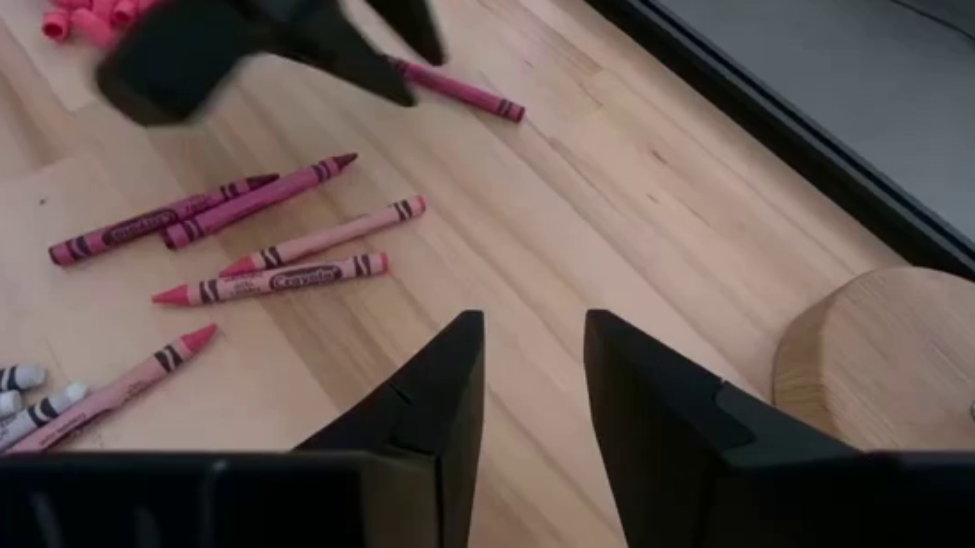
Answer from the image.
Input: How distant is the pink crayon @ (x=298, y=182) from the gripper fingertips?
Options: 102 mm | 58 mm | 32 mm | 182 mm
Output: 182 mm
